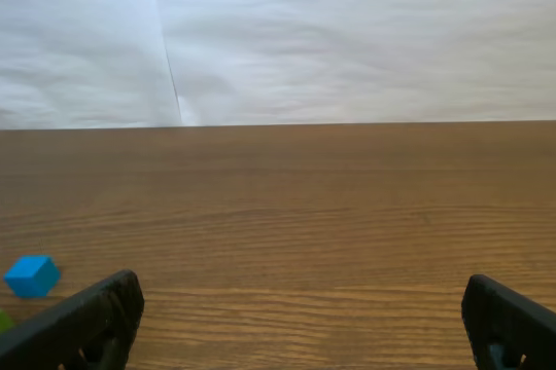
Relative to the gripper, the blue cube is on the left.
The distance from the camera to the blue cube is 30.0 centimetres.
